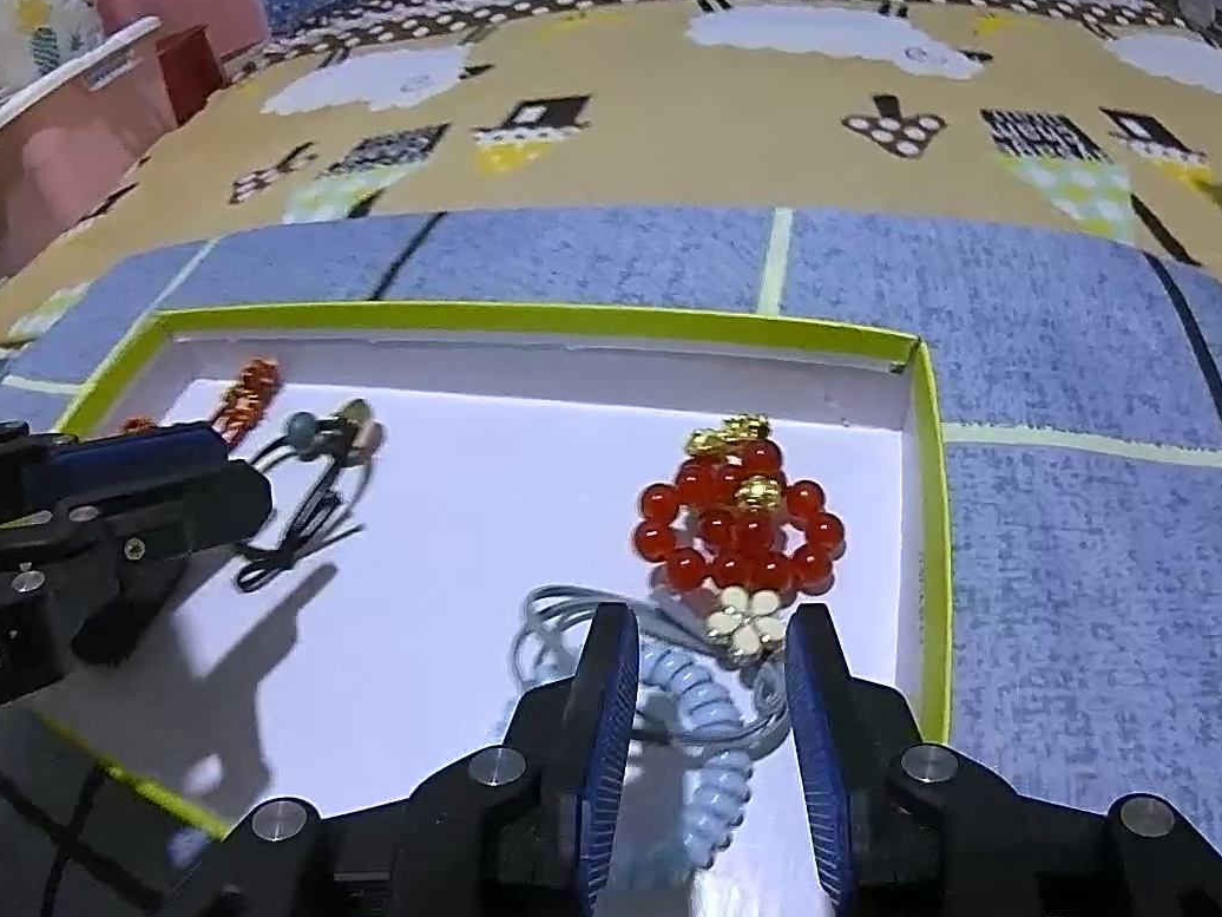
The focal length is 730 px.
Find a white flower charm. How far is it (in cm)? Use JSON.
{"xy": [747, 624], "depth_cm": 14.5}
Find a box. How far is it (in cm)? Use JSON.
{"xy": [531, 423], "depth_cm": 21.0}
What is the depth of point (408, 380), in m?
0.222
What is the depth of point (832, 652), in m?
0.104
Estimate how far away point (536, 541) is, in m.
0.181
